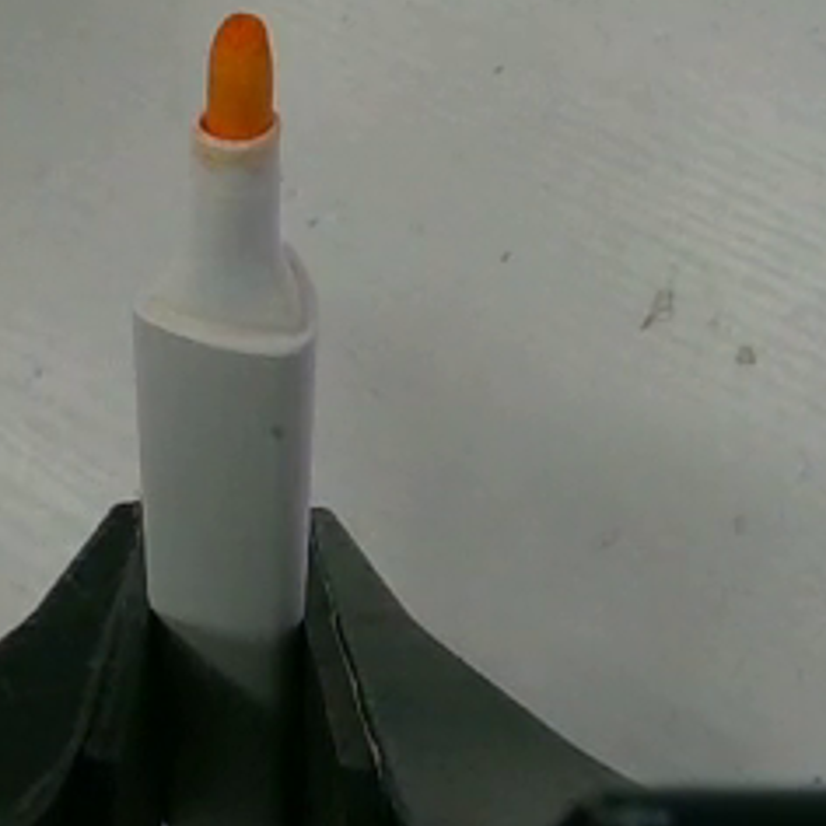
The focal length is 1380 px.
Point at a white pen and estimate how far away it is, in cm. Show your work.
Pixel: (229, 320)
Opposite edges: (141, 493), (309, 493)
Apparent span = 309 − 141 = 168 px
Real span ≈ 1.3 cm
Depth = focal length × real span ÷ apparent span = 1380 × 1.3 ÷ 168 = 10.7 cm
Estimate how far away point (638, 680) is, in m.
0.22
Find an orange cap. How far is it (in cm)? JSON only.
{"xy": [236, 103], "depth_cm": 9.5}
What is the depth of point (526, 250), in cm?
22.7
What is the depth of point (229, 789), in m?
0.12
